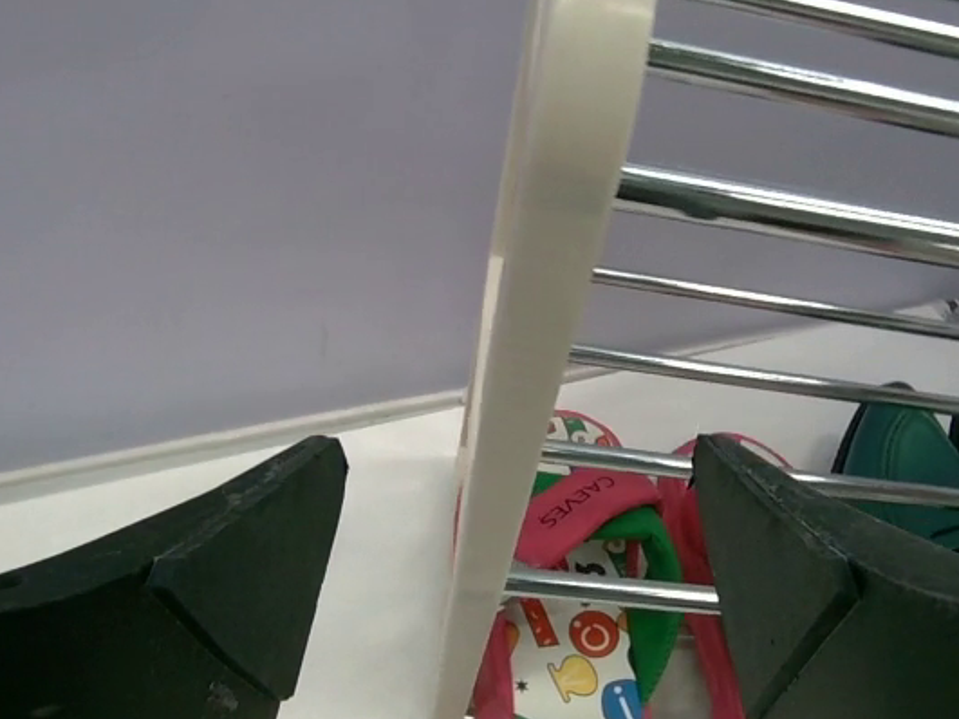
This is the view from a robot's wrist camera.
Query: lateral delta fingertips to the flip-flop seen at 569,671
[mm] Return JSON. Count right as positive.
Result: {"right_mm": 18}
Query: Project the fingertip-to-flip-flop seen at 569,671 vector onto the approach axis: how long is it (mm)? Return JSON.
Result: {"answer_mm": 22}
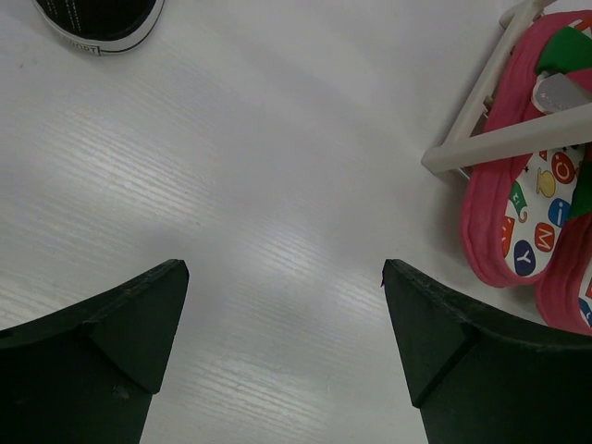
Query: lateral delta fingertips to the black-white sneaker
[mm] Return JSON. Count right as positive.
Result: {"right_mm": -103}
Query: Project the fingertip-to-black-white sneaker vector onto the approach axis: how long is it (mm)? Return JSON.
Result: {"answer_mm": 127}
